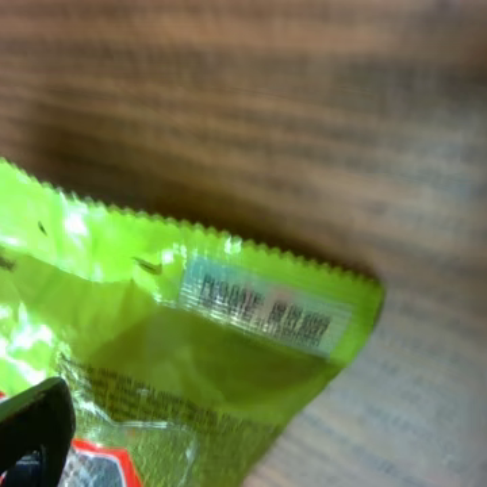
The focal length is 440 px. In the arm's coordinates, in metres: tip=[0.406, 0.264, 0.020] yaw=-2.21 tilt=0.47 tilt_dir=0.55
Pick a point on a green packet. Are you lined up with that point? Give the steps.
Green packet: at (26, 284)
Spot straight below the gripper: (310, 365)
Offset right in the picture: about -0.074 m
Offset up in the picture: about 0.017 m
Picture right, in the arm's axes = (cos(yaw), sin(yaw)) = (cos(-2.21), sin(-2.21)) = (-0.597, -0.803)
Picture up, in the arm's axes = (-sin(yaw), cos(yaw)) = (0.803, -0.597)
Move = offset right * picture right + offset up * picture up = -0.074 * (-0.597, -0.803) + 0.017 * (0.803, -0.597) = (0.058, 0.049) m
Target = tip + move = (0.406, 0.264) + (0.058, 0.049) = (0.464, 0.313) m
Length of the move = sqrt(0.058^2 + 0.049^2) = 0.076 m
Lined up (within 0.02 m)? 0.076 >= 0.02, so no
